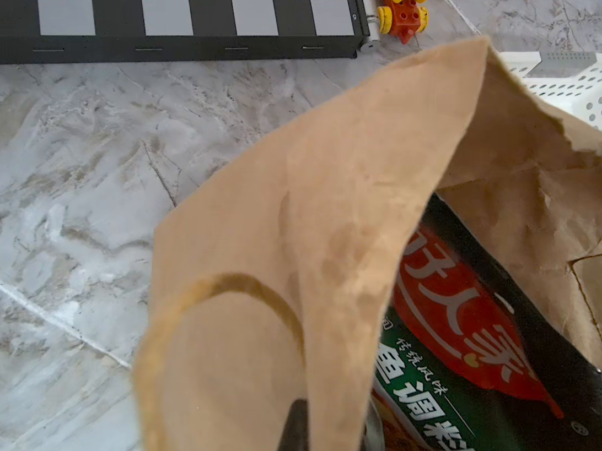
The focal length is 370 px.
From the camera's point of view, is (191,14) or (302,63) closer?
(191,14)

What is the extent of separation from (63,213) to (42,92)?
0.104 m

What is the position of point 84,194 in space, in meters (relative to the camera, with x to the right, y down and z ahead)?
(-0.187, -0.026, 0.335)

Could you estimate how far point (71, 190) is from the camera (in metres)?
0.334

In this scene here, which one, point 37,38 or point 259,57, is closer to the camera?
point 37,38

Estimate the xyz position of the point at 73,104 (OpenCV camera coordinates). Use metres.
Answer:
(-0.203, -0.102, 0.342)

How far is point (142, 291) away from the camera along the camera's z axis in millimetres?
335

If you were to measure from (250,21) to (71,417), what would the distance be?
0.351m

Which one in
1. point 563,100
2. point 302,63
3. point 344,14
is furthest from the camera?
point 563,100

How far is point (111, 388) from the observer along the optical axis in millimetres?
322

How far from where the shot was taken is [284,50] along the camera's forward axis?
1.231 feet

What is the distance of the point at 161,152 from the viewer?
35.3cm

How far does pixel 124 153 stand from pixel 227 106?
10.3cm

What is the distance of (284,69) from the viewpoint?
1.282ft

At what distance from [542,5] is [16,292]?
26.99 inches

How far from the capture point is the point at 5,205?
32.3 centimetres

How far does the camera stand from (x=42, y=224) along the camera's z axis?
12.84 inches
